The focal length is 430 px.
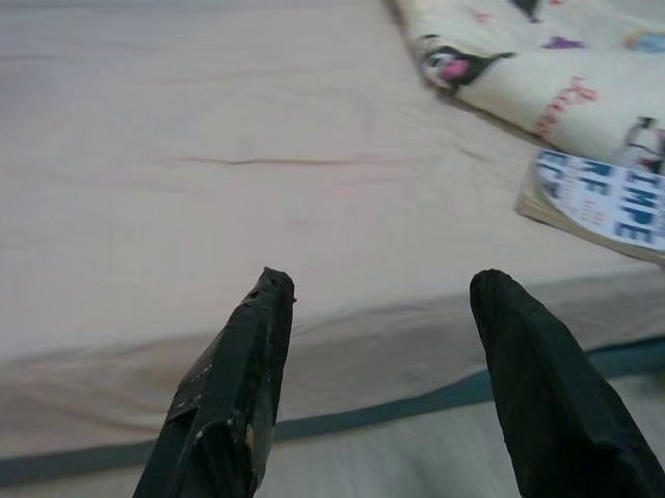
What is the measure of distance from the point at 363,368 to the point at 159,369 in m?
0.26

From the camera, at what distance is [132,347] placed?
47.4cm

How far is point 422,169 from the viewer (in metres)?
0.63

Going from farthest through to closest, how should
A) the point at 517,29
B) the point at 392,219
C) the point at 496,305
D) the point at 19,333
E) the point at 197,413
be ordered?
1. the point at 517,29
2. the point at 392,219
3. the point at 19,333
4. the point at 496,305
5. the point at 197,413

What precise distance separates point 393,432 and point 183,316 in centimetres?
52.0

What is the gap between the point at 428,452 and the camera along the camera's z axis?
0.80 meters

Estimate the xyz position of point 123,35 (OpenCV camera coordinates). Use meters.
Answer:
(-0.447, -0.447, 0.882)

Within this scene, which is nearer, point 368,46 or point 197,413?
point 197,413

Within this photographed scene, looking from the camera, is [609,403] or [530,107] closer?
[609,403]

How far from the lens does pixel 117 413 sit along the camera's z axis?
1.795 feet

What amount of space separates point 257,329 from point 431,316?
47.0cm

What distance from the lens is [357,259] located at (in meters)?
0.53

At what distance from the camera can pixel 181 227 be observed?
554 mm

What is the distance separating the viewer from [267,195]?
1.955 ft

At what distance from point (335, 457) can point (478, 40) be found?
80.9 centimetres

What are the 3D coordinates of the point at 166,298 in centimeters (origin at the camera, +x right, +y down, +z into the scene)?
(-19.7, 5.7, 49.0)

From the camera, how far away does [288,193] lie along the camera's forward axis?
0.60 meters

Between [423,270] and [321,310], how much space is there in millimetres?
135

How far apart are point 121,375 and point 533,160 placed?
0.64 m

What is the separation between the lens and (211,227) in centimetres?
55.6

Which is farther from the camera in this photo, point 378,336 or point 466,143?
point 466,143

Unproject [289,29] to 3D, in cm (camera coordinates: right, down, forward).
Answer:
(-10.3, -47.8, 91.7)

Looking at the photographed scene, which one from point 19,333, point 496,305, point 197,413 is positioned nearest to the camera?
point 197,413
